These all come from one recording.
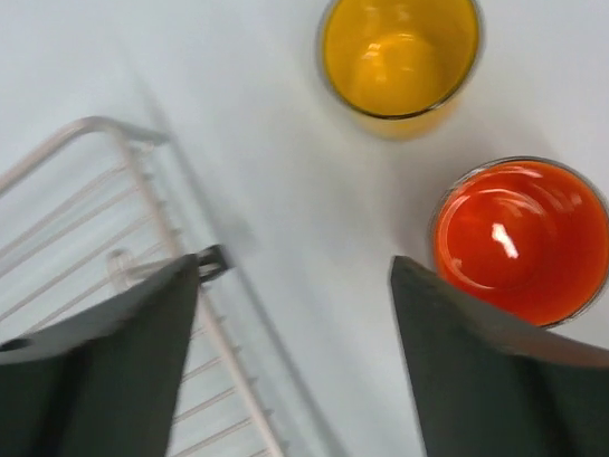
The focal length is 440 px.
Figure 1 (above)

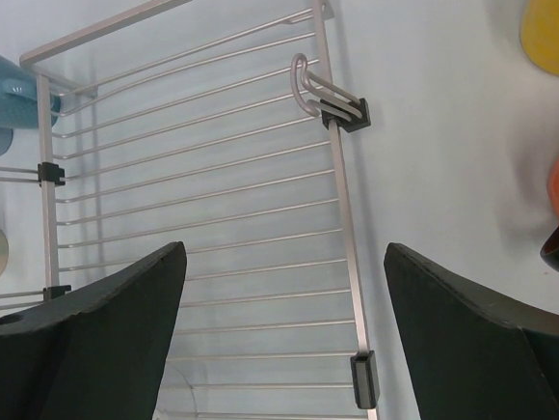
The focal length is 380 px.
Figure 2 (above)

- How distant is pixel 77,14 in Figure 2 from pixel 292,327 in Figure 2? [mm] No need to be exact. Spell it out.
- Four hundred sixty-one millimetres.
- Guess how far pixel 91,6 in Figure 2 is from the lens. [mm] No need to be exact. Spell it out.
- Four hundred sixty-eight millimetres.
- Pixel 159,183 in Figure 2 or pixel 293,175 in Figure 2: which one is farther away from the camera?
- Pixel 159,183 in Figure 2.
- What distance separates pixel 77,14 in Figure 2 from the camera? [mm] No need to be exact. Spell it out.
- Four hundred seventy-five millimetres.
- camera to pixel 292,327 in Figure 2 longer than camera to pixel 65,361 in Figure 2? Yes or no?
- Yes.
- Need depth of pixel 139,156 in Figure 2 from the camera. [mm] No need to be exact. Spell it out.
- Four hundred twenty-two millimetres.
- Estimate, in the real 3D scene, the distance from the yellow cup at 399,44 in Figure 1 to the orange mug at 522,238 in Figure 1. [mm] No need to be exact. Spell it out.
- One hundred sixty millimetres.
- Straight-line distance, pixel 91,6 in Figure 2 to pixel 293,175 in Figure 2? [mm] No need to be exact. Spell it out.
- Three hundred forty-nine millimetres.
